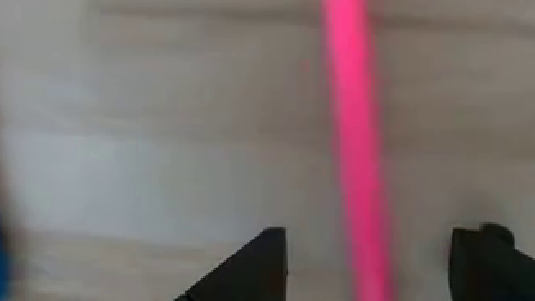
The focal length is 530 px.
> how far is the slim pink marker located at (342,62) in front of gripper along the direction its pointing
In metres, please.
0.010 metres
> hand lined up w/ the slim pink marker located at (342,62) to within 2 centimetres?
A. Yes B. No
B
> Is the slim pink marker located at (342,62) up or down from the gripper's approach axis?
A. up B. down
A
